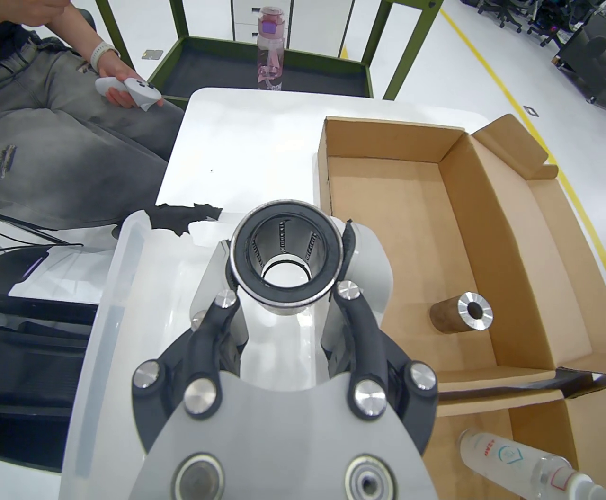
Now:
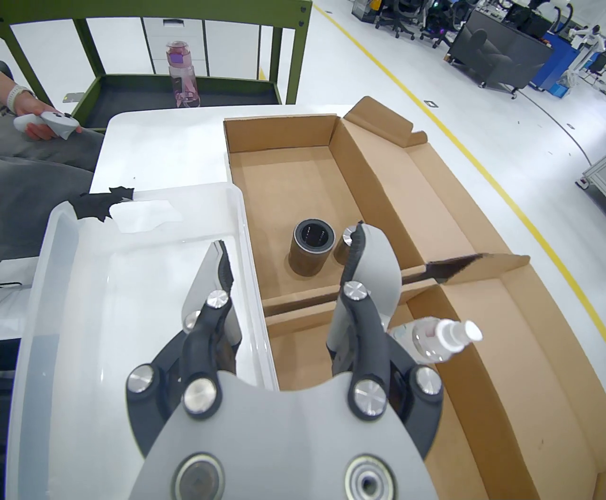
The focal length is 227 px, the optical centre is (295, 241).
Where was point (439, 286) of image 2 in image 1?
[564, 400]
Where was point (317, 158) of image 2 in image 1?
[423, 178]
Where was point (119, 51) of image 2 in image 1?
[202, 9]
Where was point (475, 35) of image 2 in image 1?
[593, 41]
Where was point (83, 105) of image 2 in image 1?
[162, 68]
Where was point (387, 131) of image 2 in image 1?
[516, 158]
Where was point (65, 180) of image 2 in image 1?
[139, 154]
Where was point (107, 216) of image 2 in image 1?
[185, 231]
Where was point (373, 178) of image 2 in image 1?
[504, 229]
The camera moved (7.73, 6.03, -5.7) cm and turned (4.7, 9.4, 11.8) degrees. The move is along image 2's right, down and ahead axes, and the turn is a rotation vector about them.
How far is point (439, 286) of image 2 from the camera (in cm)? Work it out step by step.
Same point in image 1: (564, 400)
Lens distortion: too large to triangulate
Depth by eye ~ 26.0 cm
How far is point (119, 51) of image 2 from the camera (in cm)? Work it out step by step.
Same point in image 1: (202, 9)
Lens distortion: too large to triangulate
Depth by eye ~ 179.6 cm
